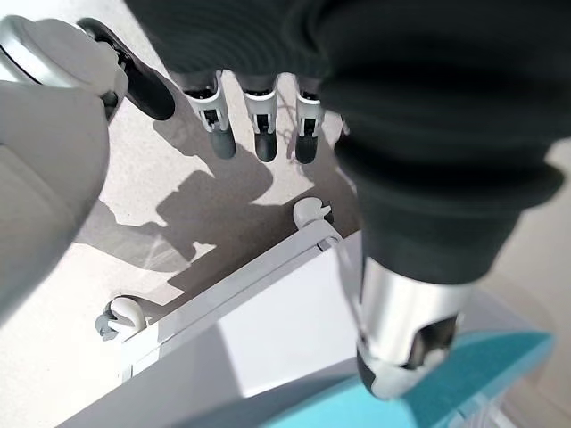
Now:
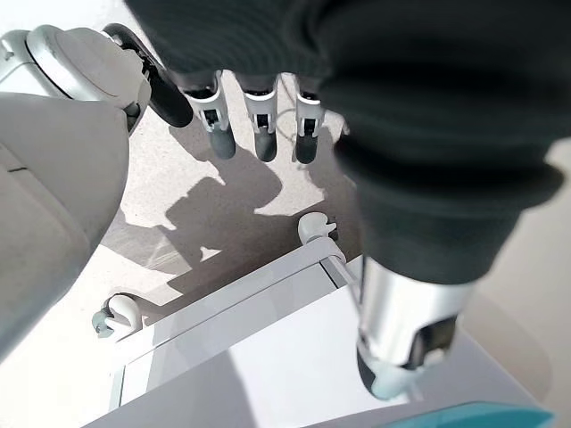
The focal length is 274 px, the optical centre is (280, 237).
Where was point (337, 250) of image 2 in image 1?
[333, 231]
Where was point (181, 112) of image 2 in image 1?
[162, 105]
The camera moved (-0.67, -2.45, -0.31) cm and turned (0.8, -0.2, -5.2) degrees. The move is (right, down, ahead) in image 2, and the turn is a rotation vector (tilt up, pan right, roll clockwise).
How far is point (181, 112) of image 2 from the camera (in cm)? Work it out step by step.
Match in image 1: (162, 105)
Lens distortion: small
Without the rotation = (162, 105) rotated by (-0.8, 0.2, 5.2) degrees = (176, 100)
Parallax in y = 100 - 112 = -12 px
Pixels from centre = 100 - 237 = -137 px
Depth = (focal length * move down - pixels from centre * move ahead) / parallax = (274 * (-2.45) - (-137) * (-0.31)) / (-12) = (-671.3 - 42.47) / (-12) = -713.77 / (-12) = 59.5 cm
